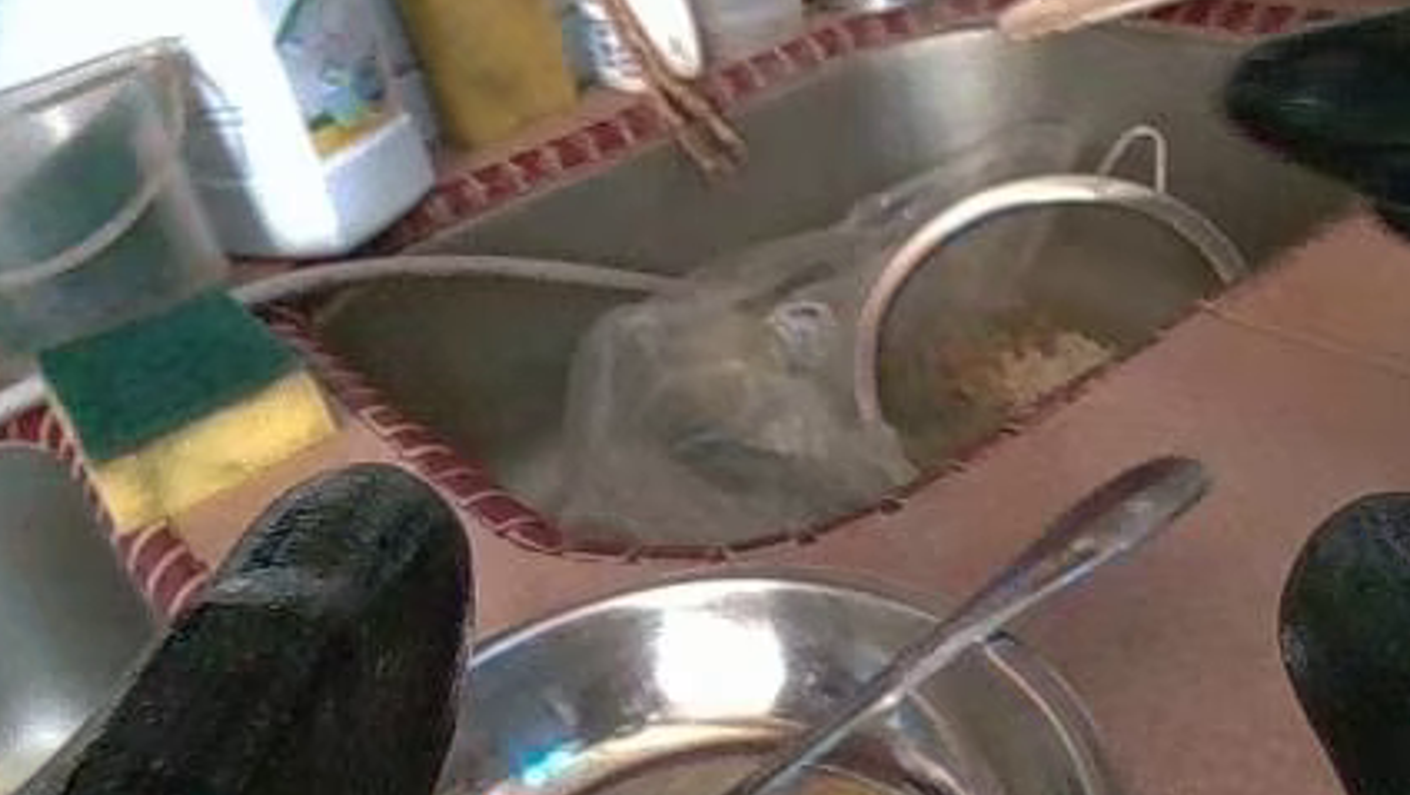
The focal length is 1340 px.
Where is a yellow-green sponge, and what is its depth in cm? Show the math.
Pixel: (181, 400)
Edges: (80, 447), (287, 348)
Span in the image = √((287 - 80)² + (447 - 348)²) = 229 px
Physical span ≈ 6.3 cm
Distance from the camera = focal length · physical span / span in the image = 1340 · 6.3 / 229 = 36.9 cm
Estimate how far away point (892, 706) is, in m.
0.237
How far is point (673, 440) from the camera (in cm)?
55.1
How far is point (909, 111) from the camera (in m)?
0.678
